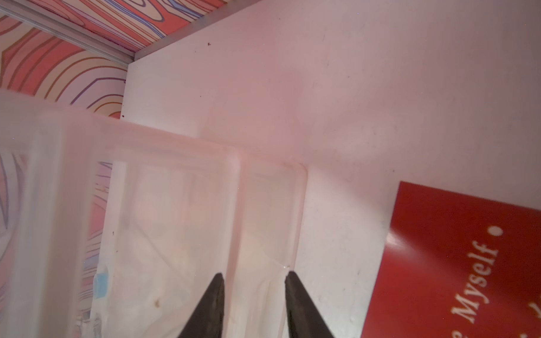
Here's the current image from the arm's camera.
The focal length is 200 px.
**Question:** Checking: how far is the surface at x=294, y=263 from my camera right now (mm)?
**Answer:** Somewhere near 157mm.

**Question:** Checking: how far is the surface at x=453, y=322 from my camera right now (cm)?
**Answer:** Estimated at 10.4cm.

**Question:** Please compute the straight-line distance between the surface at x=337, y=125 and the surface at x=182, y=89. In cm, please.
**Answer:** About 25.4cm, straight-line.

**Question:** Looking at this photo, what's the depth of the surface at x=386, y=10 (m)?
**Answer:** The camera is 0.135m from the surface at x=386, y=10.

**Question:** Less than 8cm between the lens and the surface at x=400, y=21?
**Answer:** no

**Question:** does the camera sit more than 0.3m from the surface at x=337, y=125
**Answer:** no

